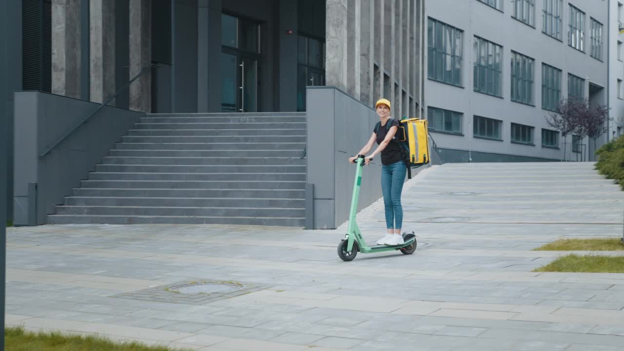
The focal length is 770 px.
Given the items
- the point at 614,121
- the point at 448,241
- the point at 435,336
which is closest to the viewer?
the point at 435,336

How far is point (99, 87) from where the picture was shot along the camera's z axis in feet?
58.7

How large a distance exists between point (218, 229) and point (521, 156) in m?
41.5

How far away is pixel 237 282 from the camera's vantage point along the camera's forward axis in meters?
7.90

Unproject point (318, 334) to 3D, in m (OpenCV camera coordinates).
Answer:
(0.04, 1.11, 5.37)

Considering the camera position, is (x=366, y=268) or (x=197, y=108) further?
(x=197, y=108)

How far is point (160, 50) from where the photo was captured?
928 inches

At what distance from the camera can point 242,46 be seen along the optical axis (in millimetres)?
29109

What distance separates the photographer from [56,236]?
12.9 m

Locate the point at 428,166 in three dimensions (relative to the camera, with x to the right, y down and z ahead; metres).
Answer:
(4.39, -0.32, 29.06)

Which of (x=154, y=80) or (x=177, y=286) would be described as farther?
(x=154, y=80)

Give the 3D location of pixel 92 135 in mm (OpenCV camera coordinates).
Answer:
(-4803, -869, 16828)

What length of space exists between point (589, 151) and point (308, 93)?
185 feet

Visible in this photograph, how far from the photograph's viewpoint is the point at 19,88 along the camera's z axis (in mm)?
17016

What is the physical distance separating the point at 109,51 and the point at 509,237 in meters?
10.7

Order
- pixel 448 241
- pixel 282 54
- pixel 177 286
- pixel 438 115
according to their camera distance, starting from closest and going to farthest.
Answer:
1. pixel 177 286
2. pixel 448 241
3. pixel 282 54
4. pixel 438 115

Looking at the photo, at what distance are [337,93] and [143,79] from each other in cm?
828

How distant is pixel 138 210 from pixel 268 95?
15814 millimetres

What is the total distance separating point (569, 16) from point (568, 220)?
4875cm

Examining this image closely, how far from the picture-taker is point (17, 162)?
14.7m

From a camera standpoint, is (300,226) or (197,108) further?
(197,108)

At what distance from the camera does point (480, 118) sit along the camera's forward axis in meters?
46.3

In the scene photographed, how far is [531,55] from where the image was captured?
2053 inches
